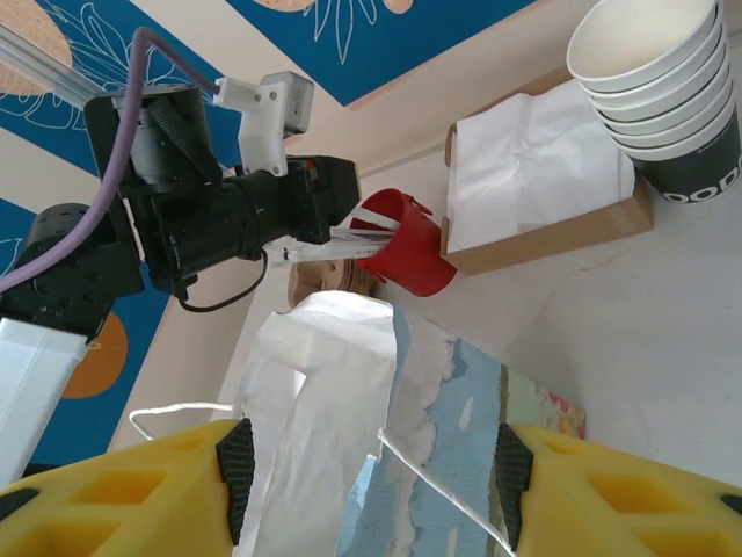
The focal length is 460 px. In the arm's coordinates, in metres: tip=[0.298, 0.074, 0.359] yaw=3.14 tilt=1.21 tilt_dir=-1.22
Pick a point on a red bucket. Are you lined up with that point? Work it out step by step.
Red bucket: pixel (410, 261)
Where the gripper would land, going straight down: (716, 549)
Offset right in the image ~ -0.187 m
Offset up in the image ~ 0.294 m
Image right, in the arm's axes = (cos(yaw), sin(yaw)) = (cos(3.14), sin(3.14)) = (-1.000, 0.002)
Image up, in the arm's axes = (-sin(yaw), cos(yaw)) = (-0.002, -1.000)
Move = offset right * image right + offset up * image up = -0.187 * (-1.000, 0.002) + 0.294 * (-0.002, -1.000) = (0.186, -0.294) m
Target = tip + move = (0.298, 0.074) + (0.186, -0.294) = (0.484, -0.220) m
Length of the move = sqrt(0.186**2 + (-0.294)**2) = 0.348 m
Lined up (within 0.02 m)? 0.348 >= 0.02, so no
